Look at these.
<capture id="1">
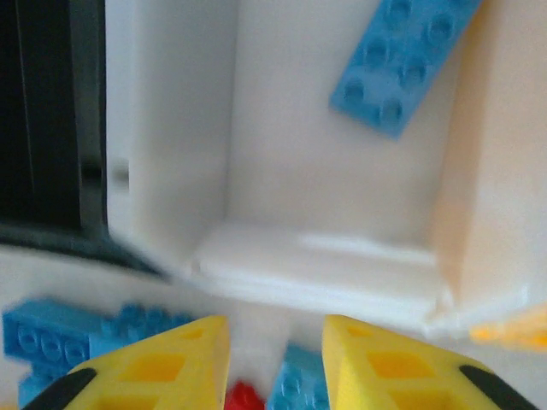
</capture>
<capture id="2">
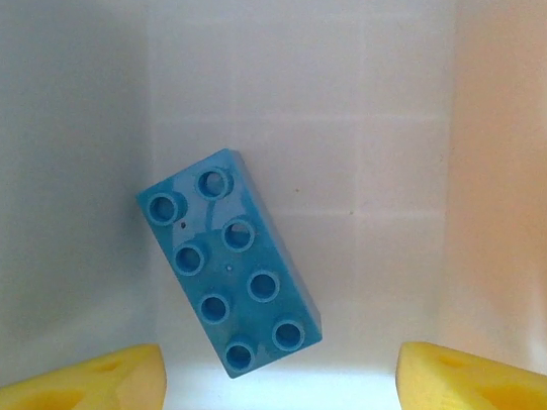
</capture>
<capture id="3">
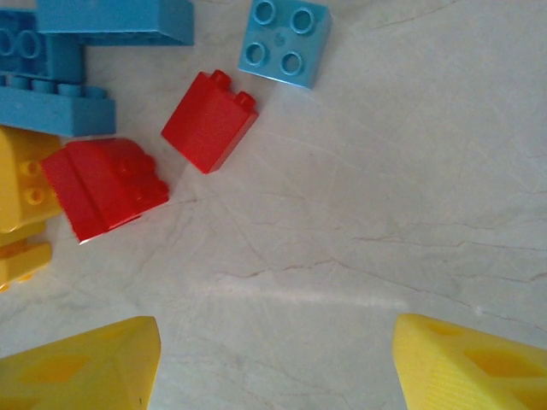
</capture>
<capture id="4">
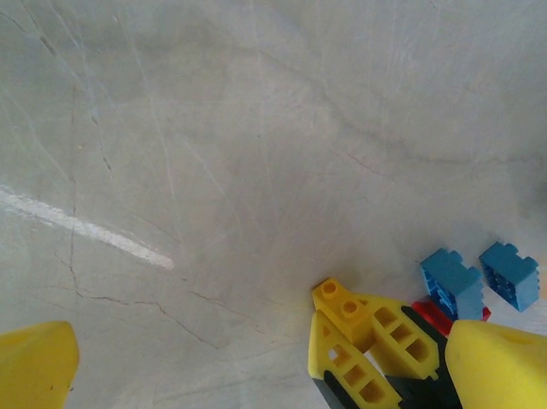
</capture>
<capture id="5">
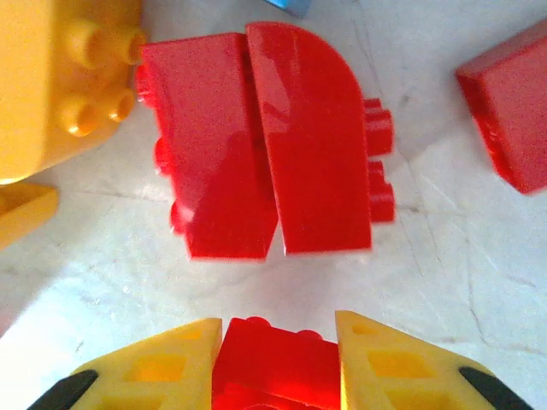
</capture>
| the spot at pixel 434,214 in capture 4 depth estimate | 0.229m |
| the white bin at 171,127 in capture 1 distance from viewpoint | 0.113m |
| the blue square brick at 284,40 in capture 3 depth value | 0.136m |
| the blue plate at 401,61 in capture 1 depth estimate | 0.124m |
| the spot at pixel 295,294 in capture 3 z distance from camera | 0.188m |
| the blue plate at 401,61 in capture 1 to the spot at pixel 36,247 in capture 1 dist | 0.176m |
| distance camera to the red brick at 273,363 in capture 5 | 0.081m |
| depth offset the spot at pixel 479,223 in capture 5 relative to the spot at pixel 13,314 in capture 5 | -0.056m |
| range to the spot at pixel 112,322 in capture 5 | 0.144m |
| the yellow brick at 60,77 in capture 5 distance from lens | 0.069m |
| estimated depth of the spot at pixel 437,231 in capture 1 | 0.154m |
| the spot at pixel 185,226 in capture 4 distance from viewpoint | 0.151m |
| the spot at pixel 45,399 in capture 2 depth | 0.069m |
